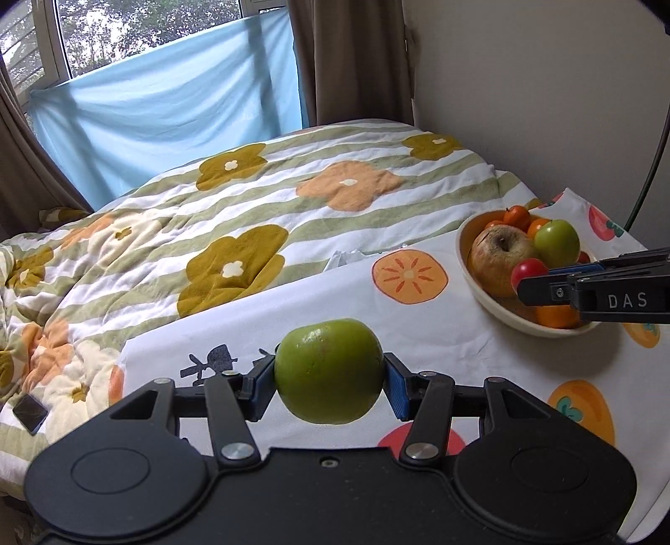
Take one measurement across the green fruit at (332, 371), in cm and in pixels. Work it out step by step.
Real span ≈ 4.7 cm
Opposite edges: (274, 378), (384, 366)
Apparent span = √((384 - 274)² + (378 - 366)²) = 111 px
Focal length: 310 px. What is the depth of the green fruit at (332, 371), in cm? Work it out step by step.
Depth = focal length · real span / apparent span = 310 · 4.7 / 111 = 13.1 cm
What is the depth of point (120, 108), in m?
1.012
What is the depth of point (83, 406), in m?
0.458
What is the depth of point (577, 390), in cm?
21.9
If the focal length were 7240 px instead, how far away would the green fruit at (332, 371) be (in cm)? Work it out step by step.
Depth = focal length · real span / apparent span = 7240 · 4.7 / 111 = 306.6 cm
